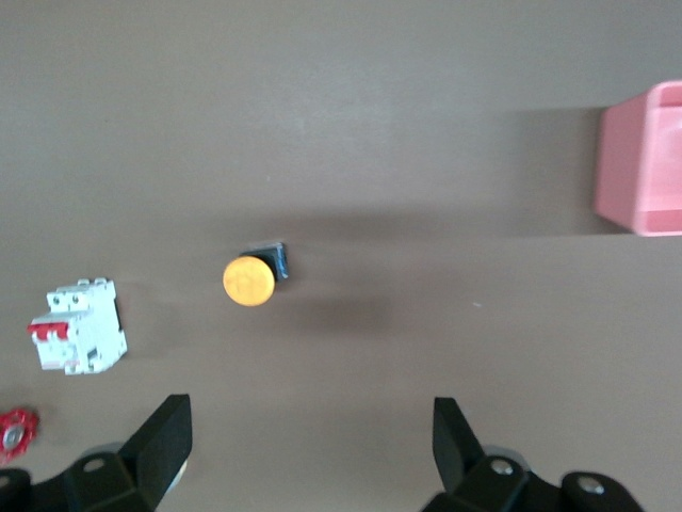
[request] Toward which side of the frame must the yellow button be moved to get to the pink box located at (644, 160)? Say left or right.
[reply] right
[request] If the yellow button were slid to the pink box located at (644, 160), which way would it move in the image, down or up?
[reply] up
